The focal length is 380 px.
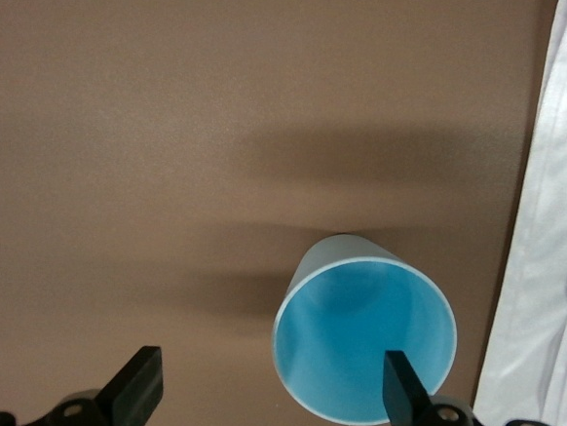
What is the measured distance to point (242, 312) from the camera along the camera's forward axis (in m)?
0.24

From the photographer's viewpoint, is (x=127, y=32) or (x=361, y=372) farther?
(x=127, y=32)

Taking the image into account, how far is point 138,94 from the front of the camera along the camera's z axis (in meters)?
0.22

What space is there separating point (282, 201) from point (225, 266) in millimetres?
54

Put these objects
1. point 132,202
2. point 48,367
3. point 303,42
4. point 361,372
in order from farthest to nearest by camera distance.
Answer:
point 48,367 → point 132,202 → point 303,42 → point 361,372

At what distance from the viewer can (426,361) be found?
16.8 centimetres

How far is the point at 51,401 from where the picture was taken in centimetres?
25.9

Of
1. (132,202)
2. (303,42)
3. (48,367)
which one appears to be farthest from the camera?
(48,367)

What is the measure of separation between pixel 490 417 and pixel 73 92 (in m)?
0.33

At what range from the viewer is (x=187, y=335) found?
9.68 inches

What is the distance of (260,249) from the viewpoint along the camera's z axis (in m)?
0.23

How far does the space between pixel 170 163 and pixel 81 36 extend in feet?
0.28

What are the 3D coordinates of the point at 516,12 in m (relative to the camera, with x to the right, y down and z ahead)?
(0.127, -0.109, 0.203)

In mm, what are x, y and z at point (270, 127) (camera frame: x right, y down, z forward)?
(-7, -49, 220)

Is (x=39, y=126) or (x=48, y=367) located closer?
(x=39, y=126)

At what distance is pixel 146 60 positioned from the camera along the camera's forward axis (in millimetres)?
217

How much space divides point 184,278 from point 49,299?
3.57 inches

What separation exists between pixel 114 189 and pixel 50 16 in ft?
0.33

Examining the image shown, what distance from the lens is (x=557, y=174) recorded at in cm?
21.4

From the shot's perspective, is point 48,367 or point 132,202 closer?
point 132,202

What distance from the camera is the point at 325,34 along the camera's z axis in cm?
21.0

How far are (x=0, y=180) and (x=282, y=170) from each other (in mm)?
171

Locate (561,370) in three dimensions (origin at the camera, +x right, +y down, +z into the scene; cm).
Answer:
(18.2, 10.3, 23.5)
